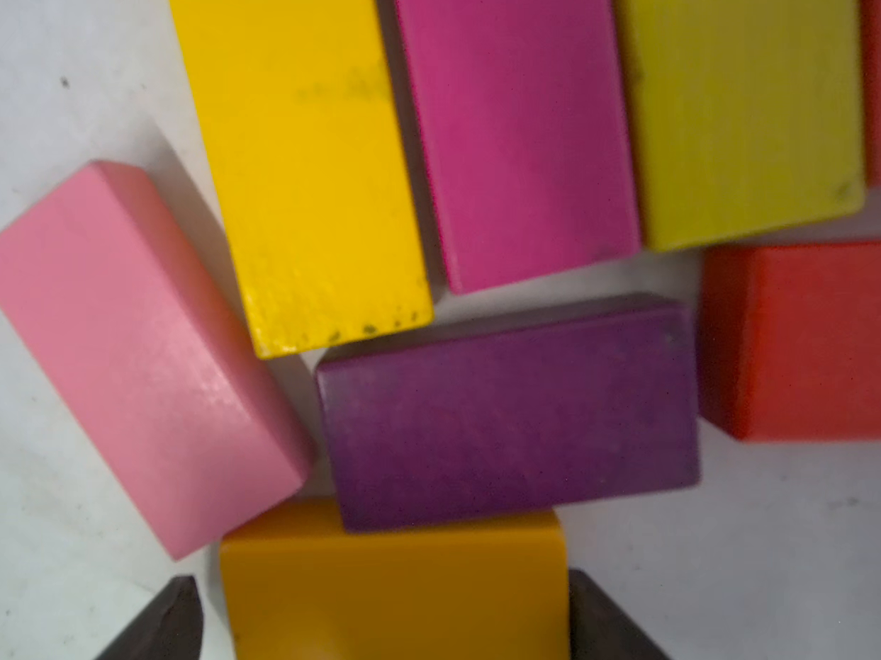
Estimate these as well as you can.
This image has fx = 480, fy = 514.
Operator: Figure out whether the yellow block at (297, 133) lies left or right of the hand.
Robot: Left!
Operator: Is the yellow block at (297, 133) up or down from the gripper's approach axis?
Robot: For pointing at the yellow block at (297, 133), the required vertical shift in the gripper frame is up.
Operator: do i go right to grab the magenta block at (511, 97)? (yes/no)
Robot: yes
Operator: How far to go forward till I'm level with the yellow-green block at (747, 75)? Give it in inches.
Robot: Still 0.4 in.
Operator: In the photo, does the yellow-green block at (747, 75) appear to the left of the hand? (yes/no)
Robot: no
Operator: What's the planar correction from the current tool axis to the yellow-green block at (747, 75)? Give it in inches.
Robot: The gripper should go 2.0 in to the right and 3.5 in up.
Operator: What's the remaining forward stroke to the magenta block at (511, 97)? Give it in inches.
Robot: 0.5 in from the fingertips.
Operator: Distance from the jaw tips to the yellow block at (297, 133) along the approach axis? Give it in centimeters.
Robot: 1.4 cm from the fingertips.
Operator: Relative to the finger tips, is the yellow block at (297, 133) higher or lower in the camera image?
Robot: In the camera image, the yellow block at (297, 133) appears higher than the finger tips.
